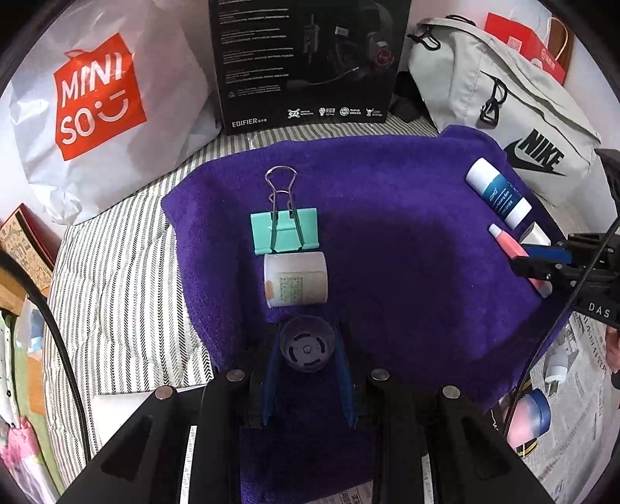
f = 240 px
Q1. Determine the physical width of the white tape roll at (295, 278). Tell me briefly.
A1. Best guess: 31 mm.

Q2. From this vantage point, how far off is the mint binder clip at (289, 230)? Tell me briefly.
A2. 145 mm from the camera.

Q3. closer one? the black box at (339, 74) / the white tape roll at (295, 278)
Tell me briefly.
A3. The white tape roll is closest.

